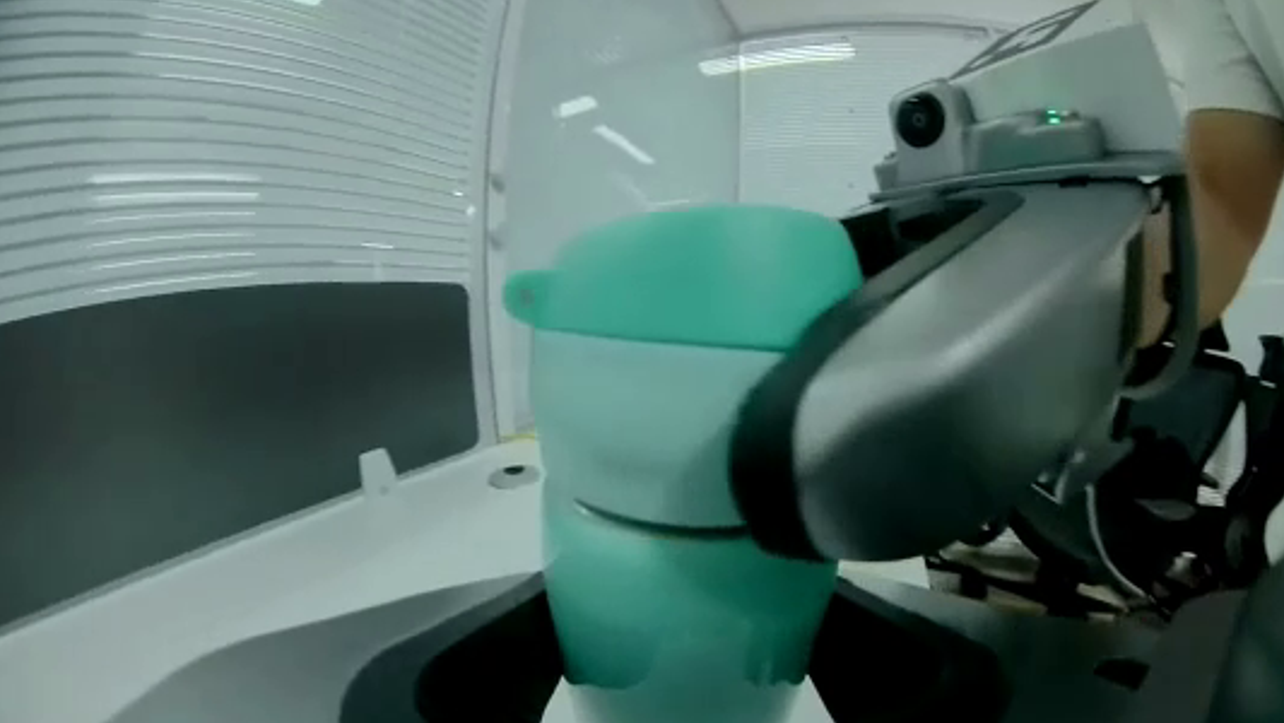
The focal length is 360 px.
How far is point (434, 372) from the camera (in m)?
0.421
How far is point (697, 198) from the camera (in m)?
1.134
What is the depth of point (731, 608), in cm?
5.2
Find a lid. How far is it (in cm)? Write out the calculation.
Position in the image: (728, 273)
Endpoints: (682, 210), (682, 343)
Size in the image = 343 - 210 = 133 px
Real size: about 1.6 cm
Depth = focal length * real size / size in the image = 360 * 1.6 / 133 = 4.3 cm
